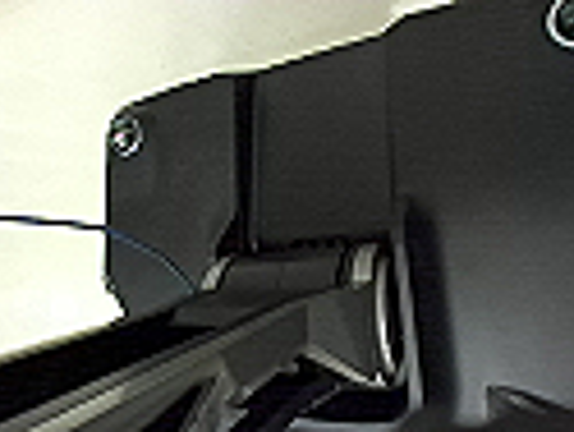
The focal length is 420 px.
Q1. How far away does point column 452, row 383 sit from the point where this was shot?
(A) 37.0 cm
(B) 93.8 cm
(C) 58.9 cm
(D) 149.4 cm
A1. (A)

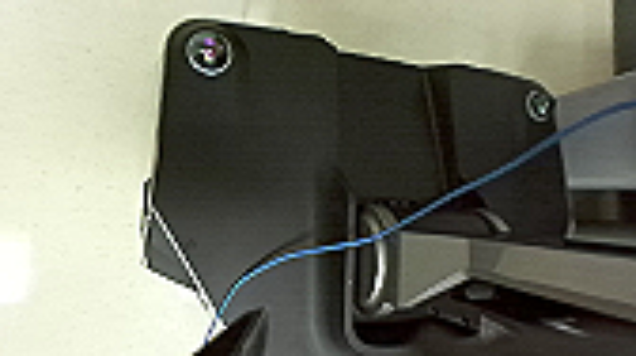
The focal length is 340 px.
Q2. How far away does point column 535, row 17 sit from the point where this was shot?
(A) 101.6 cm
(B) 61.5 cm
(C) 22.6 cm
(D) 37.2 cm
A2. (A)

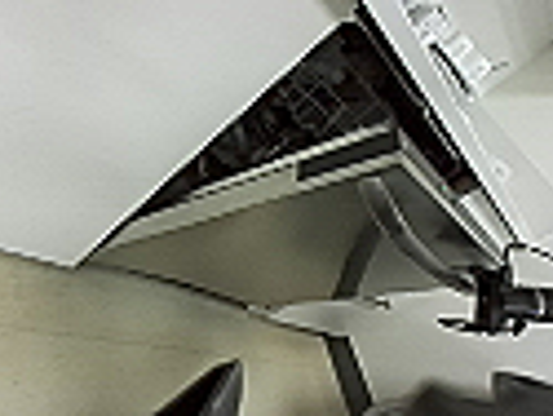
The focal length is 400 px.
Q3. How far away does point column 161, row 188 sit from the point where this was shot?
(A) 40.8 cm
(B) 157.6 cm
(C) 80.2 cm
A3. (C)

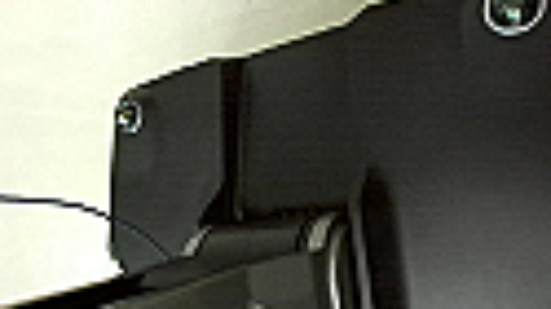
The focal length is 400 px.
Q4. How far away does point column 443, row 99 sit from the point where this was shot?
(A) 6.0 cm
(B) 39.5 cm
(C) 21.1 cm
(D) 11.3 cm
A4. (B)

